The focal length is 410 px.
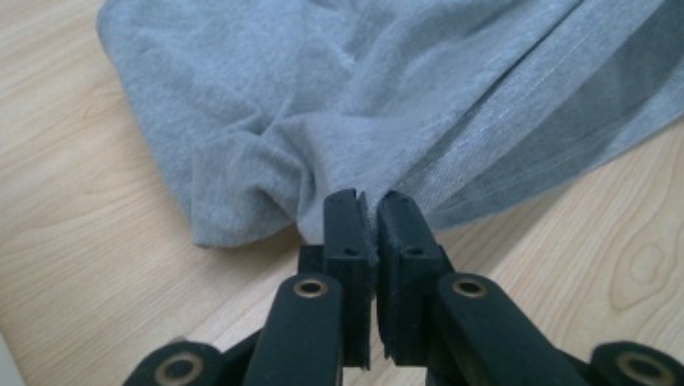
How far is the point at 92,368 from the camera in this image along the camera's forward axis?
17.2cm

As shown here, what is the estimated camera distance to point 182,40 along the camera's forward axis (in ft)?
0.76

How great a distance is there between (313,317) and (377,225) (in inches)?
1.84

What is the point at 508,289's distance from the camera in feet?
0.64

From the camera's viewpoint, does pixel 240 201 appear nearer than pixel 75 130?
Yes

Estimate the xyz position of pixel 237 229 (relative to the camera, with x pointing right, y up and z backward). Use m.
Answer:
(-0.048, -0.017, -0.184)

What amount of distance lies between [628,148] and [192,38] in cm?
26.0

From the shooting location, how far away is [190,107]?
212 mm

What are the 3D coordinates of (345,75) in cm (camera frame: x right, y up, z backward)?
(0.2, 6.5, -22.8)

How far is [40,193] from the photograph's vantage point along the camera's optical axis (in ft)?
0.70

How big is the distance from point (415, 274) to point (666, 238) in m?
0.20

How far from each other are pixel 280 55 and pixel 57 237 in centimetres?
15.4

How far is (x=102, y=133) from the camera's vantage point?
0.776ft

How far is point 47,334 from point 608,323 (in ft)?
0.84

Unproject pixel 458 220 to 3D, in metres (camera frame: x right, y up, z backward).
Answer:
(0.059, -0.014, -0.210)

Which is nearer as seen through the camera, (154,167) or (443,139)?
(443,139)

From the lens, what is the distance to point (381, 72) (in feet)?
0.71

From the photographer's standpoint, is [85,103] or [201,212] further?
[85,103]

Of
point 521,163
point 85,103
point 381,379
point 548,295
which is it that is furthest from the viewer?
point 85,103

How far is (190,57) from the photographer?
0.22 m

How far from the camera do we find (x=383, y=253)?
0.304 ft

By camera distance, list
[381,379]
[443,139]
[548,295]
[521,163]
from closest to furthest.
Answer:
[443,139], [381,379], [548,295], [521,163]
